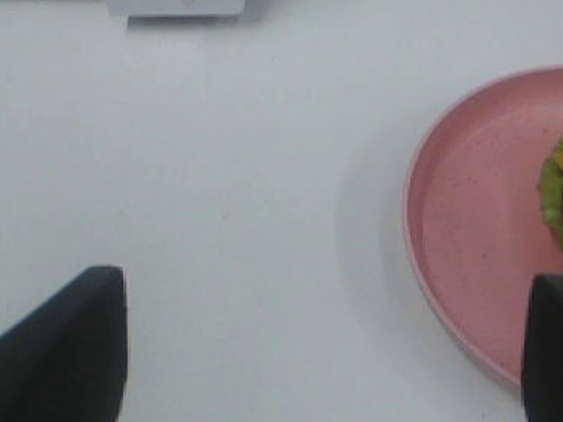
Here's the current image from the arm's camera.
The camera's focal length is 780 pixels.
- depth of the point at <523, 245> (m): 0.399
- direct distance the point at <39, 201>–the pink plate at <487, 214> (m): 0.249
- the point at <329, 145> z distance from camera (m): 0.456
